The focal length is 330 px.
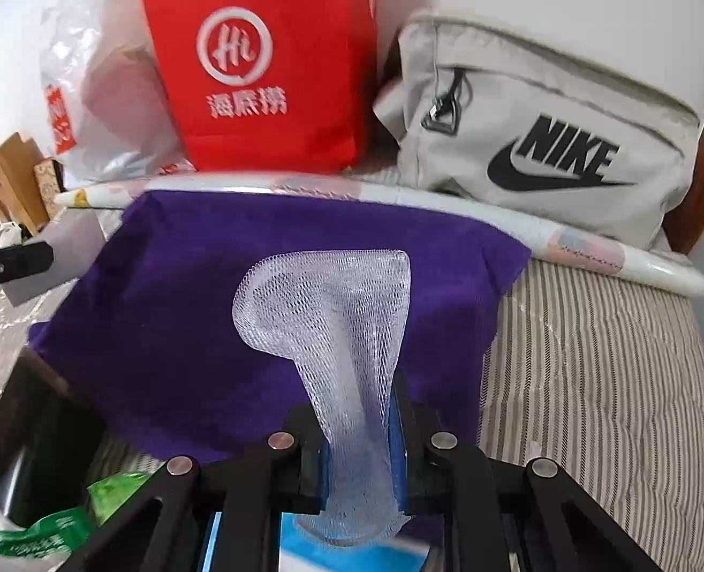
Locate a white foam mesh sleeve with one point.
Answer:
[334,320]

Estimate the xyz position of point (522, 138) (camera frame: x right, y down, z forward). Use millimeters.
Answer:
(138, -122, 225)

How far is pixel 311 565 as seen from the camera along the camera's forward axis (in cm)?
9.3

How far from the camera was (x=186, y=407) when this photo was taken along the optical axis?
7.47 inches

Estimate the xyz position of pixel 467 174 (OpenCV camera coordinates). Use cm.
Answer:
(9.9, -9.7, 26.2)

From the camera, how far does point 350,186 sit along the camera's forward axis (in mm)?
275

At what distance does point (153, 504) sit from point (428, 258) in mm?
218

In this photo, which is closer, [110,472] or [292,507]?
[292,507]

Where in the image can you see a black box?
(40, 443)

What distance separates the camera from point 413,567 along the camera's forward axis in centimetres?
9.2

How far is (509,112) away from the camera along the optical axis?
22.1 centimetres

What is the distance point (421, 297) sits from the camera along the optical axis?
0.22 meters

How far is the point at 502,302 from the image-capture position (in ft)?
0.78

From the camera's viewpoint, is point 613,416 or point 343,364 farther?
point 613,416

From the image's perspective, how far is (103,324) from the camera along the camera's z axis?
9.09 inches

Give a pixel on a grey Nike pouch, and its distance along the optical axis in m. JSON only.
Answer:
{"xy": [543, 138], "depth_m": 0.218}

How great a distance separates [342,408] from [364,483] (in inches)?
1.07

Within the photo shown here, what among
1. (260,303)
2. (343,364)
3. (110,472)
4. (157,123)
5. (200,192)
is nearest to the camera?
(343,364)

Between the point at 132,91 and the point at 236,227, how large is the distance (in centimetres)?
25.4

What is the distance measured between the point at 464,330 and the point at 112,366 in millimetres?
263
